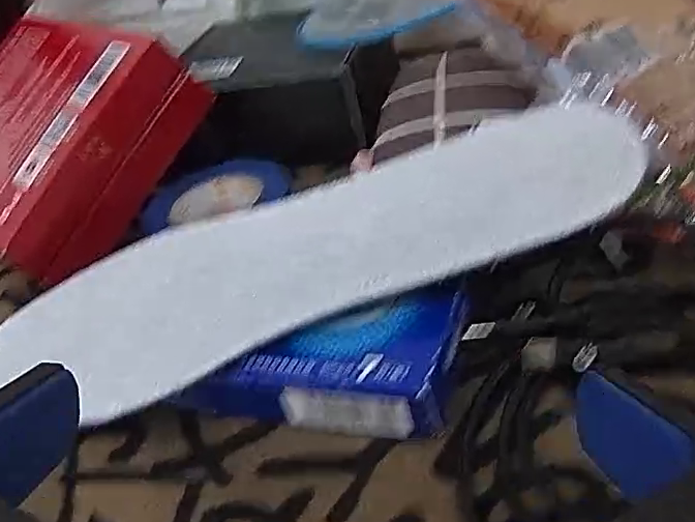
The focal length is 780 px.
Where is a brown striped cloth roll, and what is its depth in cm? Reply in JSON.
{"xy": [447, 92], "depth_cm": 28.7}
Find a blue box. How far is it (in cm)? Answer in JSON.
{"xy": [366, 373], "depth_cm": 19.5}
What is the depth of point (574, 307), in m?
0.212
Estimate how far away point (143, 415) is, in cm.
22.1
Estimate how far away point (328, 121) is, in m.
0.316
